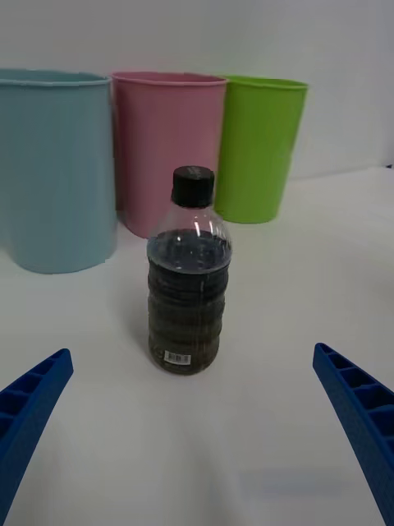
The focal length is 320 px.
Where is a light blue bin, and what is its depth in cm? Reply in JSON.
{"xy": [51, 173], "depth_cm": 35.7}
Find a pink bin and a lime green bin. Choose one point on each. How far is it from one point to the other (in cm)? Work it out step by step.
Pink bin: at (162, 149), depth ≈ 42.8 cm
Lime green bin: at (257, 149), depth ≈ 50.6 cm
Gap in the image plane ≈ 14.3 cm
Depth gap = 50.6 − 42.8 = 7.8 cm
Straight-line distance = √(gap in the image plane² + depth gap²) = √(14.3² + 7.8²) = 16.3 cm
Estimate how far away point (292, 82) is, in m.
0.55
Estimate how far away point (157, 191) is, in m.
0.47
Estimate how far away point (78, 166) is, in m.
0.37
